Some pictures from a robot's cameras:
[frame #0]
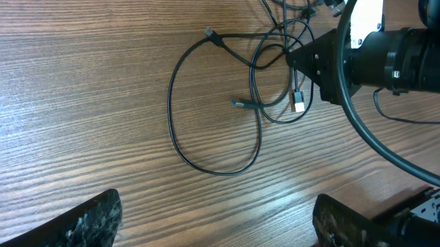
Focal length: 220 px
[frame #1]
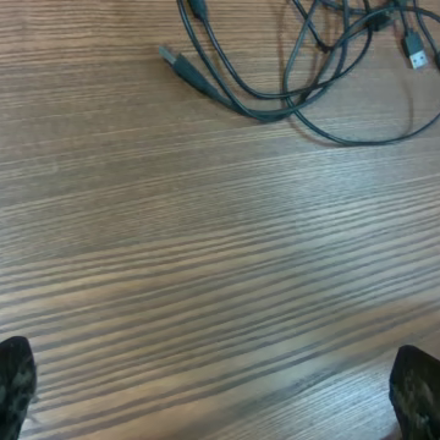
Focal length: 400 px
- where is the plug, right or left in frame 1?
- right
